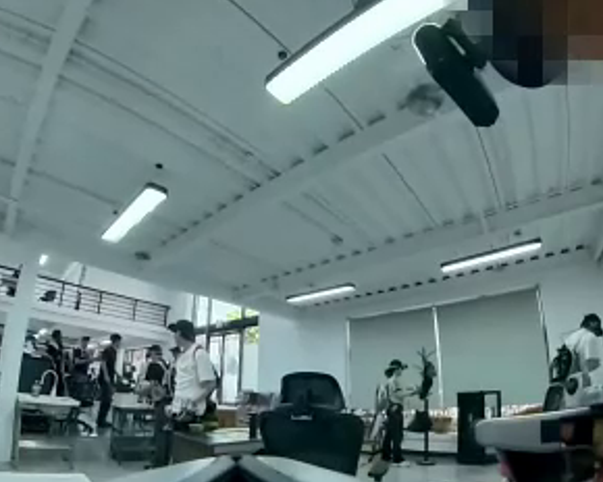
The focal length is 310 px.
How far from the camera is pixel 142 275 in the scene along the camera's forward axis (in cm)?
410.5

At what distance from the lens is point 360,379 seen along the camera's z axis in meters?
5.14

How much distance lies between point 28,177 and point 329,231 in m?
3.37

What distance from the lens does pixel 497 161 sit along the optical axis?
2732 mm

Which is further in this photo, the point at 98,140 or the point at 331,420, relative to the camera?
the point at 98,140

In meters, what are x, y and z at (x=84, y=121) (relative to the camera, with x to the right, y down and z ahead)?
(-1.586, -0.991, 2.033)

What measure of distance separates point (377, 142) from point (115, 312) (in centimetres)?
434.7

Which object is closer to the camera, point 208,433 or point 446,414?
point 208,433

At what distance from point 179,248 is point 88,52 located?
8.074ft

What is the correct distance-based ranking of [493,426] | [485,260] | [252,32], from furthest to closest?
1. [485,260]
2. [252,32]
3. [493,426]

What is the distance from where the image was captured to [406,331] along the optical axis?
5.19 metres

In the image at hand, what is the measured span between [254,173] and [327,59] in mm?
1427

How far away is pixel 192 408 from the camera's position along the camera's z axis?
2213mm

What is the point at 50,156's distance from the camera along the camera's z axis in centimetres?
226.8

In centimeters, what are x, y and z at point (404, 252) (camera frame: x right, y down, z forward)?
(130.9, 12.2, 404.2)

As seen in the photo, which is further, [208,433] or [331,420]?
[208,433]

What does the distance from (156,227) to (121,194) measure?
2.426 ft

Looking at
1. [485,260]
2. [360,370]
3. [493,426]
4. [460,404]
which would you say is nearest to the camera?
[493,426]

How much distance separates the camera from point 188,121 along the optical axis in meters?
2.21

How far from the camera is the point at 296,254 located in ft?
14.47

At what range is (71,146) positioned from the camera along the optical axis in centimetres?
222.6

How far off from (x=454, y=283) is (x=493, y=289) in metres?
0.64

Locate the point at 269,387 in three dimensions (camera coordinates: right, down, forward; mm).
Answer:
(-504, 2533, 5032)
